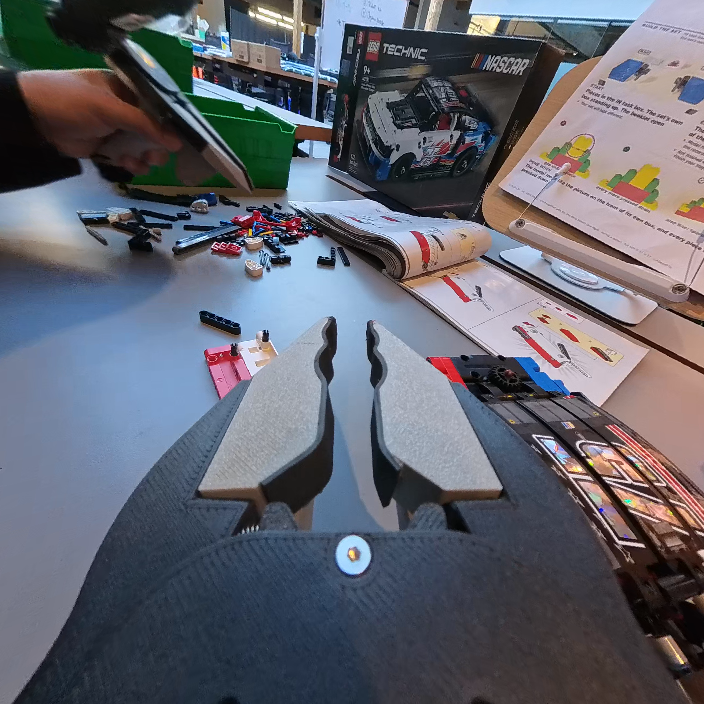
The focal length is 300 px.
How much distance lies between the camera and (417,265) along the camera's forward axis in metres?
0.37

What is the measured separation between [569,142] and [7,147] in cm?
62.1

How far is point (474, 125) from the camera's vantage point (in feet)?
1.61

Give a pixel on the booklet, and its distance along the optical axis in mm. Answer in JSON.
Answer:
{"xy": [419, 244], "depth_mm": 372}

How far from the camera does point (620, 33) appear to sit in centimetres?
421.9

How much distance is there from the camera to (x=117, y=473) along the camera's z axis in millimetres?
161

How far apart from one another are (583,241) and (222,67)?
13.657ft

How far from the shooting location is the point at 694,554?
11.3 centimetres

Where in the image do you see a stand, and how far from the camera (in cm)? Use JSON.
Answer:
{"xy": [598, 259], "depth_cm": 36.7}

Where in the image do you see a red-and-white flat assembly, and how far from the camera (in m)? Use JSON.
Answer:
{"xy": [236, 362], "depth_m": 0.223}

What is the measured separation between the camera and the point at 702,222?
33.5 centimetres

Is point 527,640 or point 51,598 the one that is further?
point 51,598

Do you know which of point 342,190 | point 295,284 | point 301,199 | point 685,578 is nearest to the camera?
point 685,578

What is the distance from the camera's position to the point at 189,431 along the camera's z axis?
0.08m

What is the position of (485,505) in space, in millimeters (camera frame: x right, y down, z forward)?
(28, 32, 62)

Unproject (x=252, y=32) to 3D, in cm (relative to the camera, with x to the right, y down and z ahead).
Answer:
(-141.8, -457.0, 422.4)

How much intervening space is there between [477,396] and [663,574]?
97 millimetres

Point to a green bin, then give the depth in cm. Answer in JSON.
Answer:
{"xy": [244, 145], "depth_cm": 48.8}

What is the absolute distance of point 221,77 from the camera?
11.220 ft

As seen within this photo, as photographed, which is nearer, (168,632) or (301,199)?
(168,632)

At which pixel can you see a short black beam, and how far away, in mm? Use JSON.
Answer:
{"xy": [220, 322], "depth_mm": 252}

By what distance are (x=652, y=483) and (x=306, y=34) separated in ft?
20.71

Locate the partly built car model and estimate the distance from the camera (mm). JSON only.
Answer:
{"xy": [533, 400], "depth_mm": 176}
